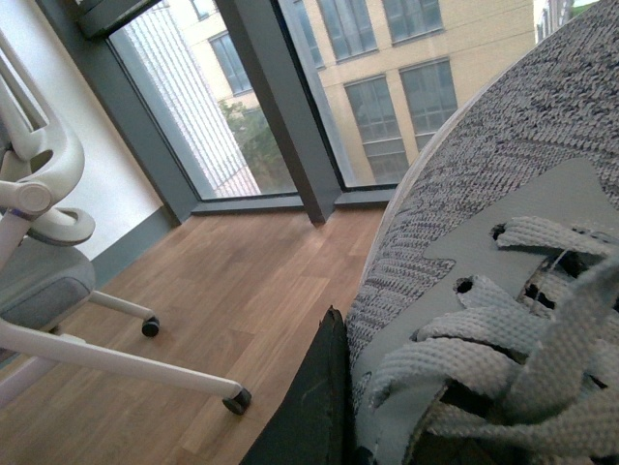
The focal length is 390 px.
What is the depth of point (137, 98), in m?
1.515
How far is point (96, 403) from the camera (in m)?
1.025
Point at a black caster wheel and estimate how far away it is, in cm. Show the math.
Pixel: (237, 406)
Opposite edges: (228, 409), (250, 397)
Size in pixels = √((250 - 228)² + (409 - 397)²) = 25 px
Physical size ≈ 5.1 cm
Distance = focal length × physical size / size in pixels = 390 × 5.1 / 25 = 79.6 cm
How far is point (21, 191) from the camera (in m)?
0.524
